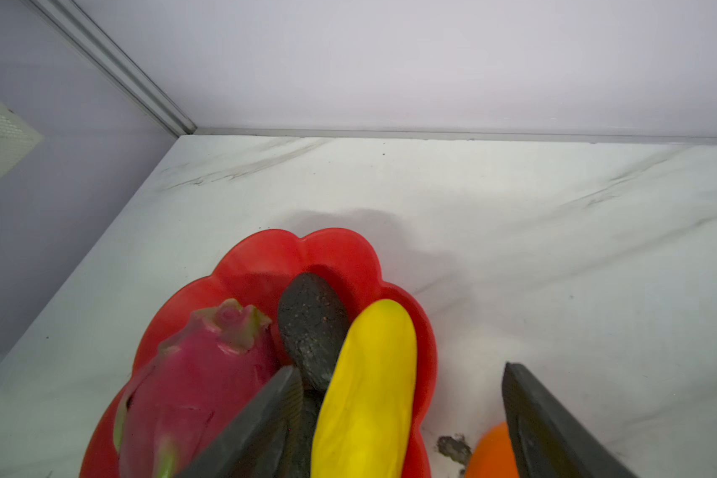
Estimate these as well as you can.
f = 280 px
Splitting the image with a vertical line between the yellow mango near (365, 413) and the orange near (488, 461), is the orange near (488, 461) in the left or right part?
right
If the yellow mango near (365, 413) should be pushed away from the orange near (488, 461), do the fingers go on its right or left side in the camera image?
right
